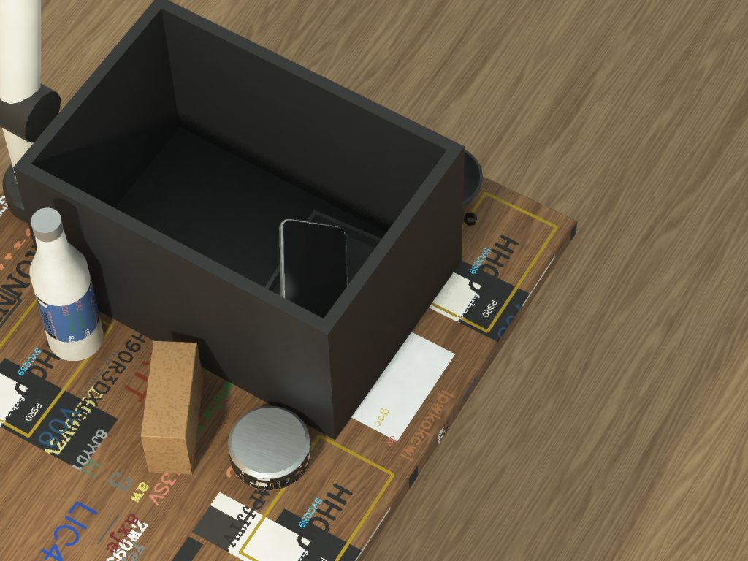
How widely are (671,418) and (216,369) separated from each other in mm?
1110

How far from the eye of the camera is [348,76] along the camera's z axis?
371.7 centimetres

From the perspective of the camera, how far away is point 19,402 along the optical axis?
2.452 meters

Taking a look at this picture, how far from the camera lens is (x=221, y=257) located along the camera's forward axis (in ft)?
8.331

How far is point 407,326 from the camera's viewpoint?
8.082 ft

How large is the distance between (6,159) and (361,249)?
4.111 ft

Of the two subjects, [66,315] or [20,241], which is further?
[20,241]

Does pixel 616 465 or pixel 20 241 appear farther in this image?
pixel 616 465

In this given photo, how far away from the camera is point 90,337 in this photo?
245.2 centimetres

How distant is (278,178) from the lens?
2593 millimetres

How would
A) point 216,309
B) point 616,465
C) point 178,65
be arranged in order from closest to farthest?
point 216,309 < point 178,65 < point 616,465

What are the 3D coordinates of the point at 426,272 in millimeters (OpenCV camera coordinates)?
(55, -9, 2433)

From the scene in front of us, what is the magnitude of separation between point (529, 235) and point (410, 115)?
1150 millimetres

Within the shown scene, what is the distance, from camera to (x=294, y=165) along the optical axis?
2551 mm

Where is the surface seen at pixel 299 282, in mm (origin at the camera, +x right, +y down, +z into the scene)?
(-79, 2, 2447)

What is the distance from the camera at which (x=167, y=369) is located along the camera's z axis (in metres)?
2.376

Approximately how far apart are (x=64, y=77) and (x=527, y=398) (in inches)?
37.07
